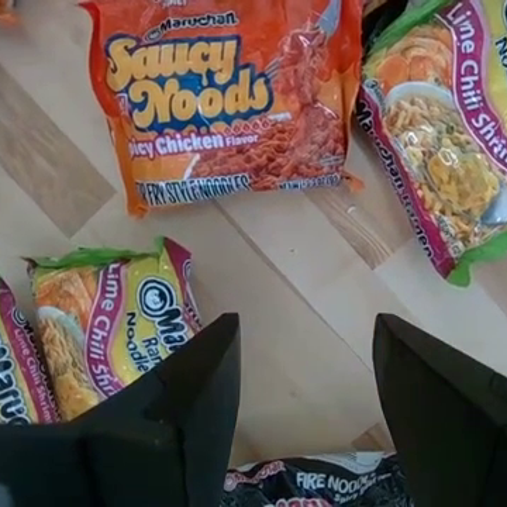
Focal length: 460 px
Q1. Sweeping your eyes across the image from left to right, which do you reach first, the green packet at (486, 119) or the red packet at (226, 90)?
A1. the red packet

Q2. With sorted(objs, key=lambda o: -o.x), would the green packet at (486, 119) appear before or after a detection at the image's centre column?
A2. before

